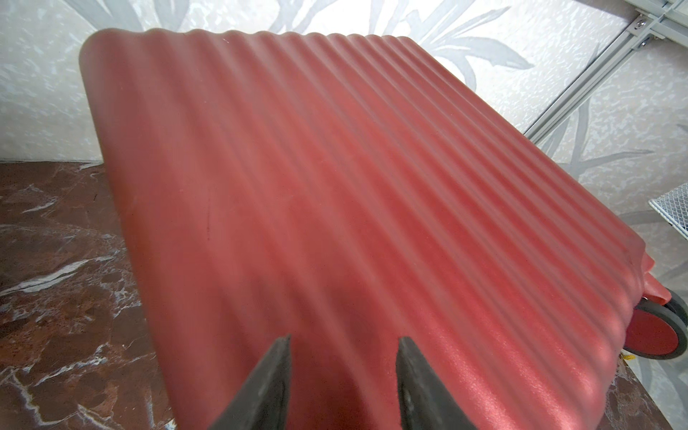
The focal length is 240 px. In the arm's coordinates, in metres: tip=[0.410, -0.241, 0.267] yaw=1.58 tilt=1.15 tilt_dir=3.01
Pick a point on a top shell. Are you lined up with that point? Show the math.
Top shell: at (335, 186)
Spot straight below the gripper: (335, 355)
Offset right in the picture ≈ -0.004 m
Offset up in the picture ≈ 0.084 m
Picture right, in the arm's axes = (cos(yaw), sin(yaw)) = (cos(1.58), sin(1.58)) = (-0.009, 1.000)
Picture up, in the arm's axes = (-sin(yaw), cos(yaw)) = (-1.000, -0.009)
Move = offset right × picture right + offset up × picture up = -0.004 × (-0.009, 1.000) + 0.084 × (-1.000, -0.009) = (-0.084, -0.005) m
Goal = tip + move = (0.410, -0.241) + (-0.084, -0.005) = (0.326, -0.246) m
Distance to move = √((-0.084)² + (-0.005)²) = 0.084 m
Lined up (within 0.02 m)? 0.084 ≥ 0.02, so no
